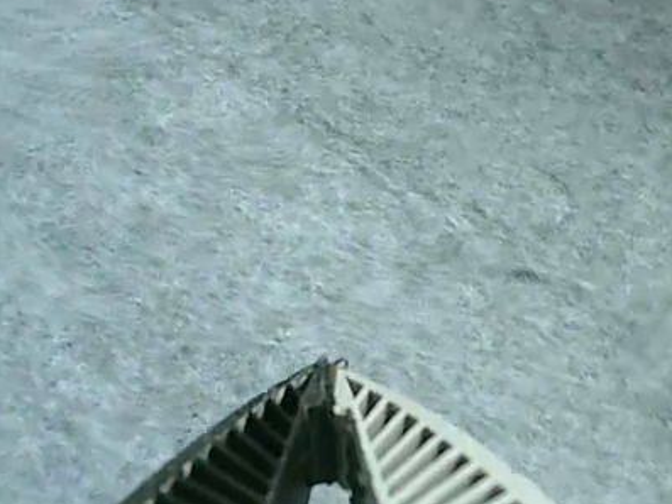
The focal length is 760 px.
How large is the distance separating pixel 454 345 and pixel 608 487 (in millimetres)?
52

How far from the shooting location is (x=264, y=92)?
0.237 metres

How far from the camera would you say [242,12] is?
0.831ft

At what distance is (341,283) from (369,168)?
4.0 centimetres

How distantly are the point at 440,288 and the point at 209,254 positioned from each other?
0.064 metres

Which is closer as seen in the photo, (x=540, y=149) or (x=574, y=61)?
(x=540, y=149)

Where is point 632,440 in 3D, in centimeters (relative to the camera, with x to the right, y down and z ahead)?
(7.6, 4.9, 19.3)

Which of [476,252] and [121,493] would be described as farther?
[476,252]

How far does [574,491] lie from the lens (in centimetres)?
18.4

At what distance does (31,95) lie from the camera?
0.225m

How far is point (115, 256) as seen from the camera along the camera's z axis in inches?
7.96

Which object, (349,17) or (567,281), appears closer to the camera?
(567,281)

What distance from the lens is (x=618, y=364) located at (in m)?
0.203

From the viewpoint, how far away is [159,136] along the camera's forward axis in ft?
0.735

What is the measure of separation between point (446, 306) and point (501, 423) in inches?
1.36

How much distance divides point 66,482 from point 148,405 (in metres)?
0.024

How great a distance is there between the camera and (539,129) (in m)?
0.243

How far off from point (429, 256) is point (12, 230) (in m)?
0.110

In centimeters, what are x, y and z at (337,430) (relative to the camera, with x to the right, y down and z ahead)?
(0.0, 2.6, 11.1)

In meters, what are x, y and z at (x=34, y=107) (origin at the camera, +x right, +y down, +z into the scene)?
(-0.085, -0.041, 0.223)

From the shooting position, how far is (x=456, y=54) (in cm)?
25.6

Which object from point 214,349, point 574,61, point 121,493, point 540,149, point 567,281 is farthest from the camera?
point 574,61

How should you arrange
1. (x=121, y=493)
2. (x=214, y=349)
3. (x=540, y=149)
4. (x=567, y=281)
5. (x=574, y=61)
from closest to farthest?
(x=121, y=493), (x=214, y=349), (x=567, y=281), (x=540, y=149), (x=574, y=61)
